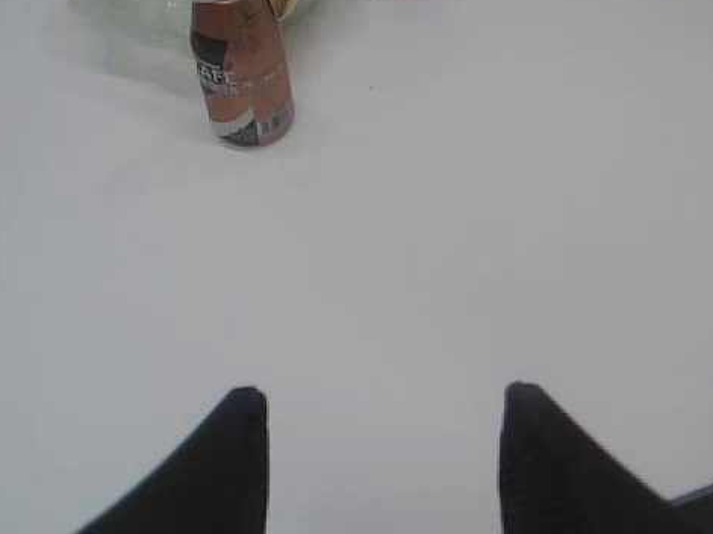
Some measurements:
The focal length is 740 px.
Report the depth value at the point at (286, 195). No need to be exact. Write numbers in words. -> Forty-eight centimetres.
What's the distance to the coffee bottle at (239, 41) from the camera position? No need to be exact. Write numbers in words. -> Forty-four centimetres.
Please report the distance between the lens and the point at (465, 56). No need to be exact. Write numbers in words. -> Fifty-six centimetres.
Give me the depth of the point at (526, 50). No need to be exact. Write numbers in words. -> Fifty-six centimetres.
